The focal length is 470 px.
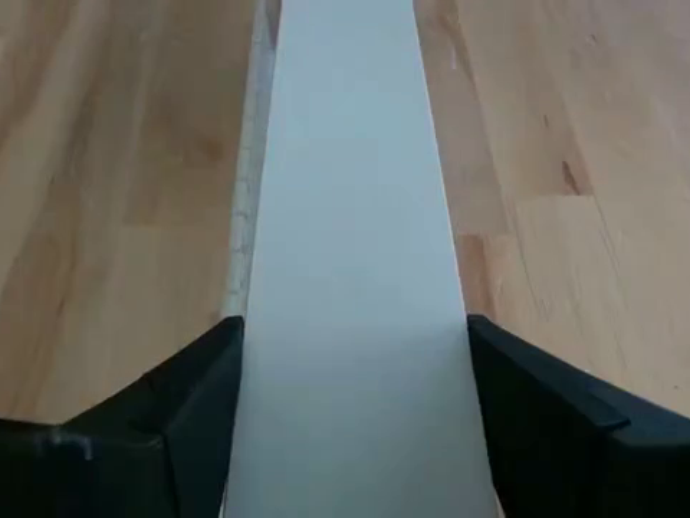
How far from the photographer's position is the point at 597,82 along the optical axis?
0.258 m

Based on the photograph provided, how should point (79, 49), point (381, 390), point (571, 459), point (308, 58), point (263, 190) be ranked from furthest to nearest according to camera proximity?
point (79, 49), point (308, 58), point (263, 190), point (381, 390), point (571, 459)

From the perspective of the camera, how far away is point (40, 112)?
0.230 metres

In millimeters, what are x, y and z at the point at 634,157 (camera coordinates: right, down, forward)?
(140, -49, 236)

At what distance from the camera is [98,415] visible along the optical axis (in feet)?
0.195

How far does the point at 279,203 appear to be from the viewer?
0.112m

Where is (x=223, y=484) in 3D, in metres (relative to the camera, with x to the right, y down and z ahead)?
(-0.022, 0.041, 0.083)

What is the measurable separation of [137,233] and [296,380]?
144 millimetres

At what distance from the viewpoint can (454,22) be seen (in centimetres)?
27.6

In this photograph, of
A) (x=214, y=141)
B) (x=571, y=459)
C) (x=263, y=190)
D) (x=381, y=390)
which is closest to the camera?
(x=571, y=459)

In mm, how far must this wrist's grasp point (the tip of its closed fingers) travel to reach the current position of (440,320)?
22

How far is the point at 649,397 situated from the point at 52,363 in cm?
22.8

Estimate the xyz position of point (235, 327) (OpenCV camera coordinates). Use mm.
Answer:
(-23, 14, 96)

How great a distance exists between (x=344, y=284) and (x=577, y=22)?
0.874 feet

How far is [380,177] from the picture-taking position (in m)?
0.118

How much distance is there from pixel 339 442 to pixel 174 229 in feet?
0.489

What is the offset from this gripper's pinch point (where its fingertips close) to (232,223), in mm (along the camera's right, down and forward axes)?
(-53, -35, 96)

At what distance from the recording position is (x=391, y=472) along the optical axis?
8.1cm

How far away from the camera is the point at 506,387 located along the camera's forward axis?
0.083 metres

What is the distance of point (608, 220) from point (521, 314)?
66 mm

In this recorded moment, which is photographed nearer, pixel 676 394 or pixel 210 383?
pixel 210 383

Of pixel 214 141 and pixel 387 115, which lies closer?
pixel 387 115

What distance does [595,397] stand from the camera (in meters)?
0.070

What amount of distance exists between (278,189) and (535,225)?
0.143m

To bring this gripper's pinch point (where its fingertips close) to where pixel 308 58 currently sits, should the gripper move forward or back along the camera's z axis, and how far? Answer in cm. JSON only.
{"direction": "forward", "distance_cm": 3.2}

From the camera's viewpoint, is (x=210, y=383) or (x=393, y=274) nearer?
(x=210, y=383)

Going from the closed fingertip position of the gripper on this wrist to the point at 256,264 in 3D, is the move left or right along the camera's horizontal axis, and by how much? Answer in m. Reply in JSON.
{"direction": "left", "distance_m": 0.022}
